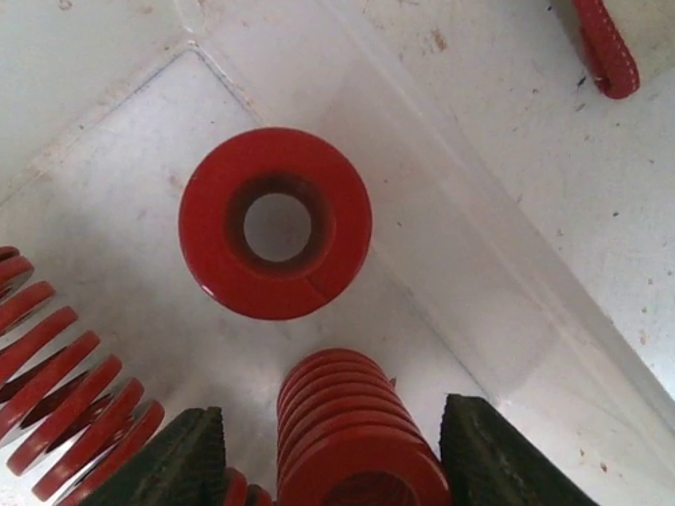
Is the point at (x=410, y=449) located more distant from the camera compared to the point at (x=272, y=426)? No.
Estimate the camera's range to the point at (x=334, y=402). Round it. Don't use digits. Ten centimetres.
What's the range from the camera to the point at (x=464, y=86)? Round it. Don't use digits. Fourteen centimetres.
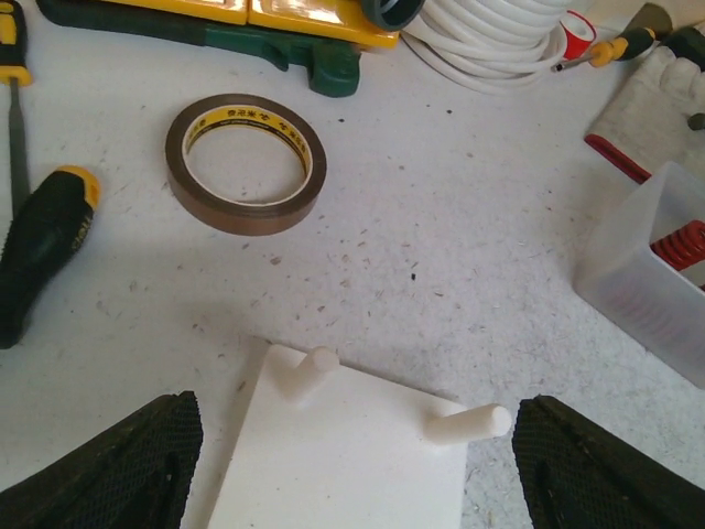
Is the point at (x=147, y=473) located more distant from the camera compared to the point at (x=594, y=248)? No.
Estimate the camera's range to the point at (x=511, y=484). Round it. Don't use digits. Twenty-five centimetres.
What's the range from the camera to the point at (x=223, y=294)? Round it. Don't use digits. Twenty-four centimetres.
